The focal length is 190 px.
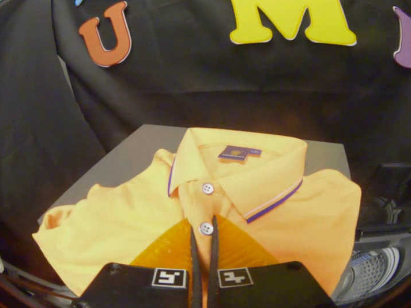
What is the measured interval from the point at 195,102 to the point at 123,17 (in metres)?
0.477

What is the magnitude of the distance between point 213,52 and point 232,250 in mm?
561

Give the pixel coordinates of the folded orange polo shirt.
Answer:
[202, 206]

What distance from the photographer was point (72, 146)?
0.735 meters

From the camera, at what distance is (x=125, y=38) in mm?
489

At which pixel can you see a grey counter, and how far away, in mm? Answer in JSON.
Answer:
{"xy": [121, 163], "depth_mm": 268}

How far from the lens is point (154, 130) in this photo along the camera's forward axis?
1.132ft

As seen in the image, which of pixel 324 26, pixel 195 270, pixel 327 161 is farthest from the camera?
pixel 324 26

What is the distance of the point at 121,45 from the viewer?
1.682ft

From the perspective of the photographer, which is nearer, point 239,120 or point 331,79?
point 331,79

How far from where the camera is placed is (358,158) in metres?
0.517

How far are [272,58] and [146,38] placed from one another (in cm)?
42.0

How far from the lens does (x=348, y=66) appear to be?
1.151ft

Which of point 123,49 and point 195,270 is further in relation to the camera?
point 123,49

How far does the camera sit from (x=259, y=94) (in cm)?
52.9

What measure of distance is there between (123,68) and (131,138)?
460 millimetres

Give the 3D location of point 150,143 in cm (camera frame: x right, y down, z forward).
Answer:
(-9.4, -2.1, 30.8)

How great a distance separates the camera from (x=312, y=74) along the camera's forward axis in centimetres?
42.0

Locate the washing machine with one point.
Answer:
(380, 266)

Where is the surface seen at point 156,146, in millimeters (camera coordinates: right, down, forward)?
(-81, -14, 297)
